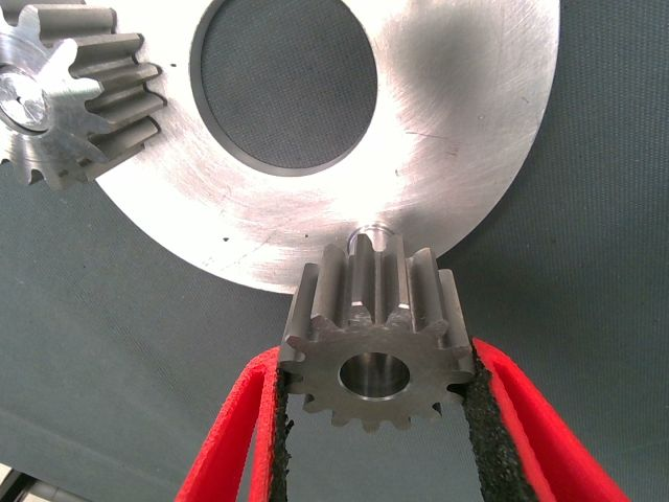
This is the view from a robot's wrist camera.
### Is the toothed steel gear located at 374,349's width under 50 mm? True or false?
true

